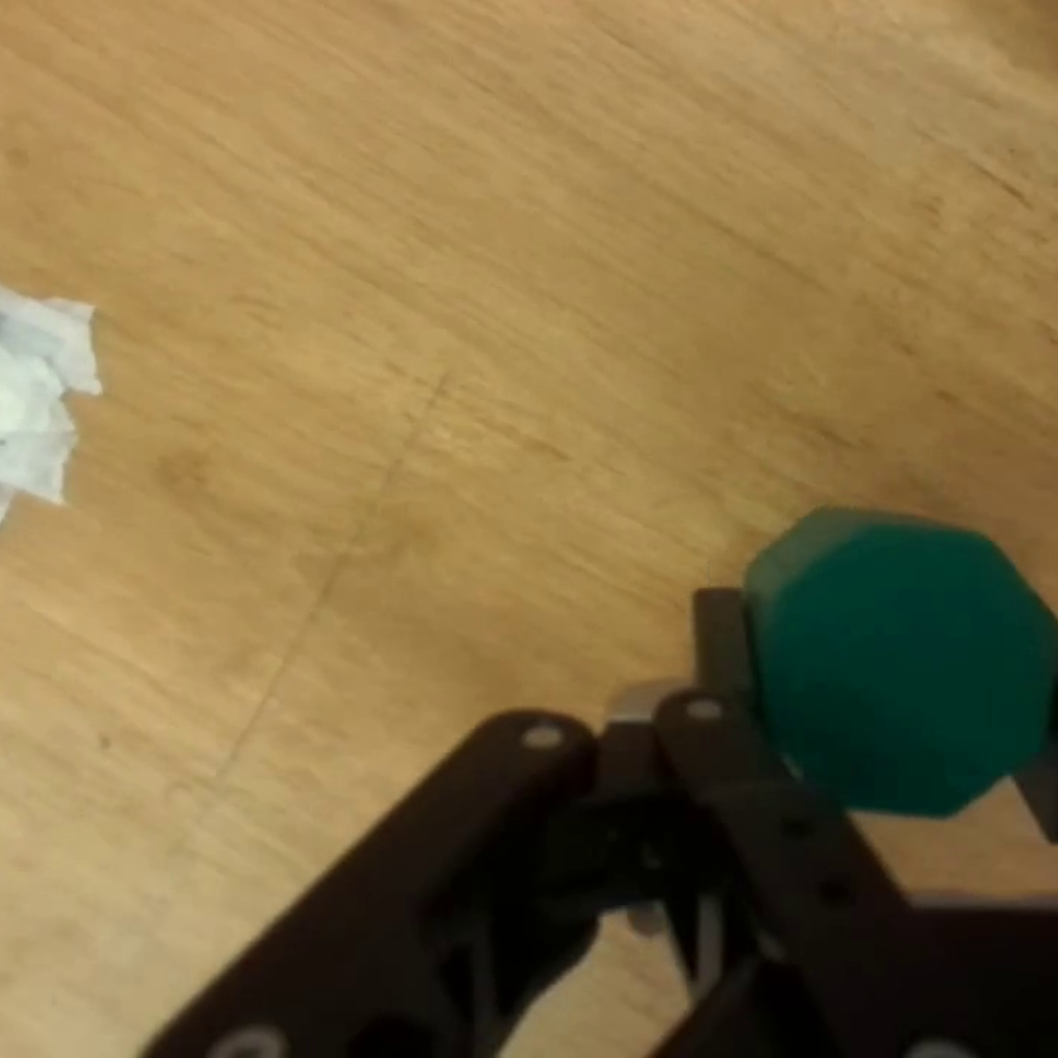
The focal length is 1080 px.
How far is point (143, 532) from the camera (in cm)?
18.9
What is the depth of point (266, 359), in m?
0.185
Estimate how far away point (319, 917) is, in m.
0.091
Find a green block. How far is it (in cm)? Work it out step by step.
Pixel: (907, 634)
Endpoints: (755, 647), (1055, 682)
Size in the image = sqrt((1055 - 755)^2 + (682 - 647)^2) = 302 px
Real size: about 3.9 cm
Depth = focal length * real size / size in the image = 1080 * 3.9 / 302 = 13.9 cm
